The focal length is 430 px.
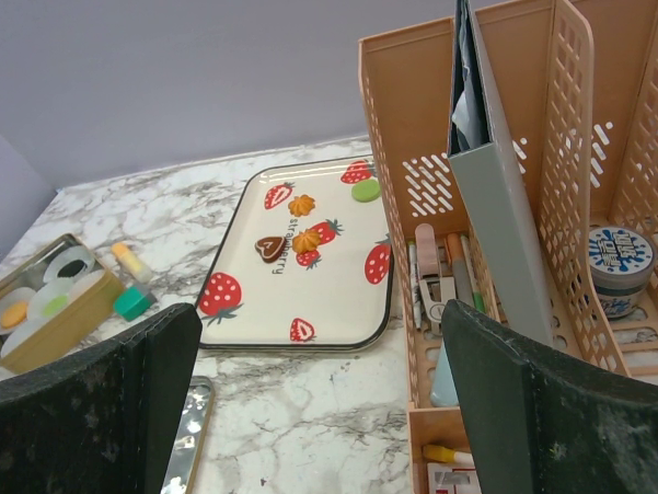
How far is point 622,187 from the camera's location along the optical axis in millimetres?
448

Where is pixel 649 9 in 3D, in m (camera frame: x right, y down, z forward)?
(0.261, -0.194, 0.347)

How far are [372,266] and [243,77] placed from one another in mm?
418

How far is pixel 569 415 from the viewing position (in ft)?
0.22

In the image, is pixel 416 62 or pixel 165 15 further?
pixel 165 15

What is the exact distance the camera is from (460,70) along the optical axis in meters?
0.23

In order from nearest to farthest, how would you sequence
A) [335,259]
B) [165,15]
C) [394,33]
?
1. [394,33]
2. [335,259]
3. [165,15]

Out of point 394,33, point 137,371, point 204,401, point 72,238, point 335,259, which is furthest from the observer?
point 72,238

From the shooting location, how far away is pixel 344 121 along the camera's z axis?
2.541 feet

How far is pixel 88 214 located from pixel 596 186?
0.87 meters

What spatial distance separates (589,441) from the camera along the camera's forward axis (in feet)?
0.20

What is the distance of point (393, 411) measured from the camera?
16.71 inches

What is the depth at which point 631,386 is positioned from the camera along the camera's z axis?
0.236ft

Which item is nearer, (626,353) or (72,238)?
(626,353)

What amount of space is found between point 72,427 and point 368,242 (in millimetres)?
518

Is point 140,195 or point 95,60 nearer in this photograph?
point 95,60

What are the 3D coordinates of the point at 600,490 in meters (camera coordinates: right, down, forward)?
(0.041, 0.036, 0.062)

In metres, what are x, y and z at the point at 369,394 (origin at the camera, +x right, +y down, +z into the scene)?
(0.042, 0.154, 0.443)

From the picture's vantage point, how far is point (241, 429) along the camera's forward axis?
0.46 metres

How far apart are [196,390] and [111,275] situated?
23.5 centimetres

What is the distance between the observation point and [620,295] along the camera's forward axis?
1.277 ft

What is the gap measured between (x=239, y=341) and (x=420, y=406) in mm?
240

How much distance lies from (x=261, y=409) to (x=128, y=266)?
0.36 m
